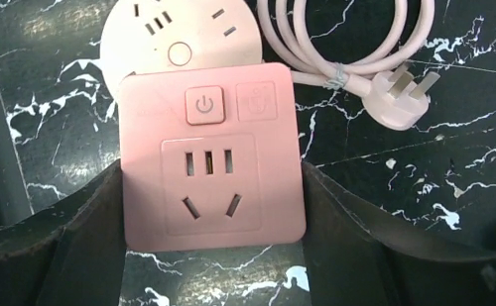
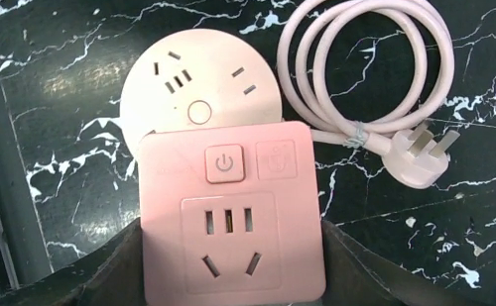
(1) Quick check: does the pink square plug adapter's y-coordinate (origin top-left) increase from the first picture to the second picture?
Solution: yes
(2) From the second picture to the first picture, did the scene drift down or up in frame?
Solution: up
